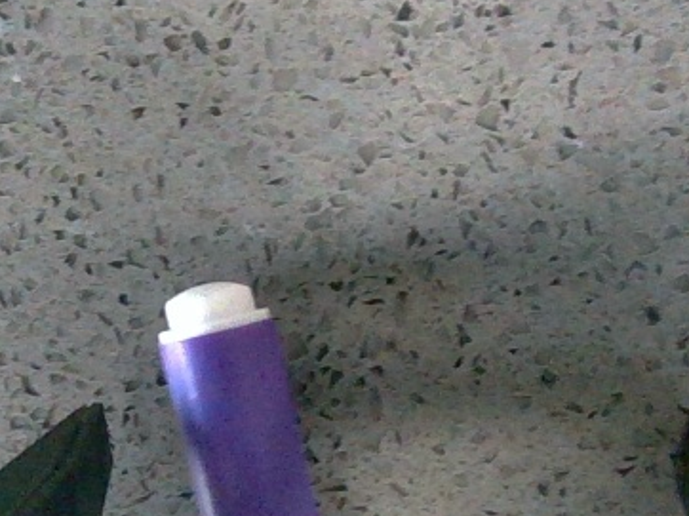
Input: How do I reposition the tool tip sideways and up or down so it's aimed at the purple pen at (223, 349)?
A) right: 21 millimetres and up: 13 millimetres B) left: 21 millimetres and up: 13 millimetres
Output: B
